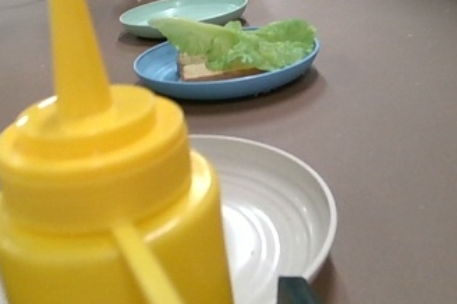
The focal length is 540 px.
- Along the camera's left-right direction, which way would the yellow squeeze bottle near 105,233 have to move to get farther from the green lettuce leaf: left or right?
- Left
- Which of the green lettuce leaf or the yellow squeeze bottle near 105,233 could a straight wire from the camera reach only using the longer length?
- The green lettuce leaf
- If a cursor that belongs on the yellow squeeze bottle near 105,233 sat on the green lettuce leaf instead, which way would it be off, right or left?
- Right
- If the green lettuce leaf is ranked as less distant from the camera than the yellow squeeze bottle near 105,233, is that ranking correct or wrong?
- Wrong
